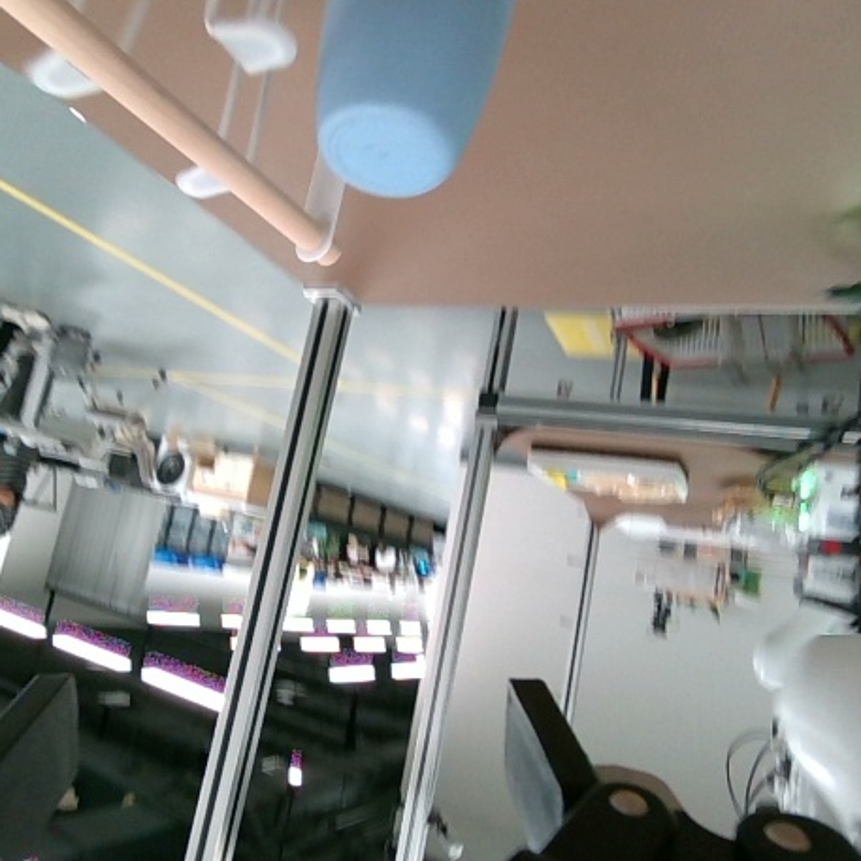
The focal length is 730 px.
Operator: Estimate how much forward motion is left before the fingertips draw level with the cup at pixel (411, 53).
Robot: About 10.5 centimeters.
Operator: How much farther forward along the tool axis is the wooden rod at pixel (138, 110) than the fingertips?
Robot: About 9.3 centimeters.
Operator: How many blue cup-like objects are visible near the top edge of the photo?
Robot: One
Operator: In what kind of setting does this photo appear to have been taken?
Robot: An indoor robotics workshop or laboratory
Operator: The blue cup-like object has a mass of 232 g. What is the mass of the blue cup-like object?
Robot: The blue cup-like object has a mass of 232 g.
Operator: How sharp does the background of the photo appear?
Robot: Somewhat blurry
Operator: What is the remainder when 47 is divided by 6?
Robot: Five
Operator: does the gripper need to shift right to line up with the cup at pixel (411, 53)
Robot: Yes.
